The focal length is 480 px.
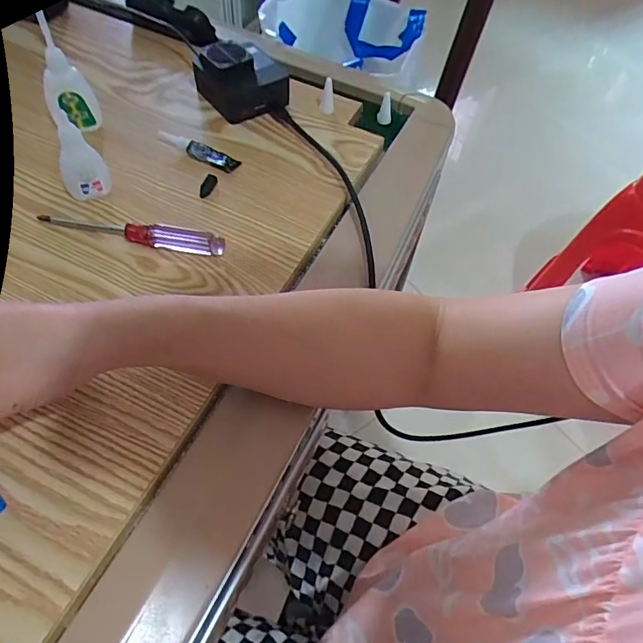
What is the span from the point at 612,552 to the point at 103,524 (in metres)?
0.269

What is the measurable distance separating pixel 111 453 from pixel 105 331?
9.0cm

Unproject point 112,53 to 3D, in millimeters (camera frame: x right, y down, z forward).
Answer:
(-232, -299, 538)

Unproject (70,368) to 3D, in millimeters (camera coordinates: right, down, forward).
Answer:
(-130, 24, 251)

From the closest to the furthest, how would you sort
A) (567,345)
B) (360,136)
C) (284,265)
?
(567,345), (284,265), (360,136)

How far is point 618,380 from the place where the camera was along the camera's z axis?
0.814ft

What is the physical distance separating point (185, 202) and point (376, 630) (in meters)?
0.386

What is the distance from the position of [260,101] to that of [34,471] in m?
0.378

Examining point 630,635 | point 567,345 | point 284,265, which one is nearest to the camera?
point 630,635

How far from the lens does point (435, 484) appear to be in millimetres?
496

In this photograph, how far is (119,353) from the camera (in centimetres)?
26.4

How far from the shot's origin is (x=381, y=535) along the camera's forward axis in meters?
0.462

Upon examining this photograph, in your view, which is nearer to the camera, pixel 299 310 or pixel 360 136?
pixel 299 310

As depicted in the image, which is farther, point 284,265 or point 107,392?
point 284,265

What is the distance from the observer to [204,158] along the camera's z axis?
17.78 inches

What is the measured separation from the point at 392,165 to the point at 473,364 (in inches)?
12.85

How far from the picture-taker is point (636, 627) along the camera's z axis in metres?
0.202

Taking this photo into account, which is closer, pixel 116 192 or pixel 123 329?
pixel 123 329

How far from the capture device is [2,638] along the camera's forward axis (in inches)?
9.73

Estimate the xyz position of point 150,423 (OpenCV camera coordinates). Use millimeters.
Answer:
(-111, 66, 313)

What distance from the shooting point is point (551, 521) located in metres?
0.304

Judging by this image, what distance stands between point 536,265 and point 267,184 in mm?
1795

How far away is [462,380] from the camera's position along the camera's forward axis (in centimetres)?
31.2
